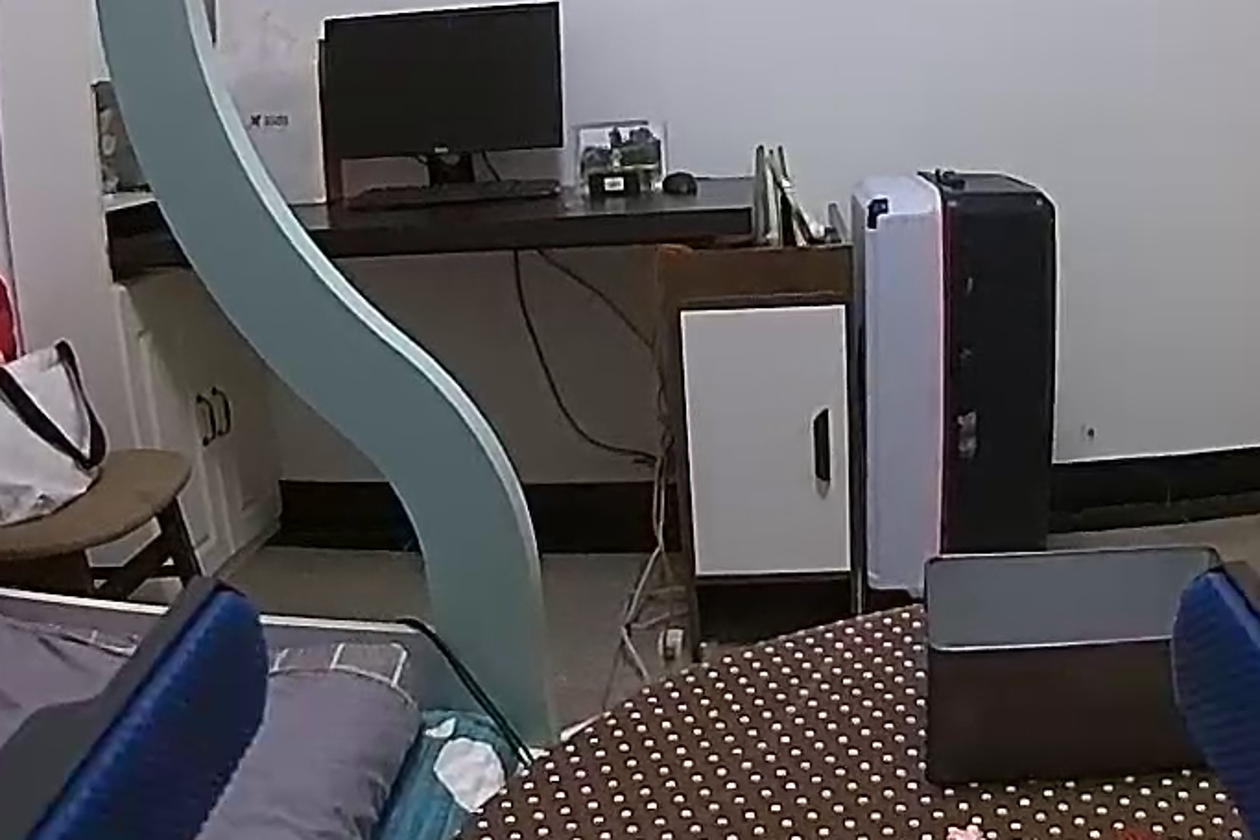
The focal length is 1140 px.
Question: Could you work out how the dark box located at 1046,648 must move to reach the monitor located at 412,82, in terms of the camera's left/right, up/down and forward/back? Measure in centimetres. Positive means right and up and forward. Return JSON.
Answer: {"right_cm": -75.4, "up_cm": 51.8, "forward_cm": 183.0}

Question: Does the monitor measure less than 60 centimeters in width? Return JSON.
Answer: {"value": true}

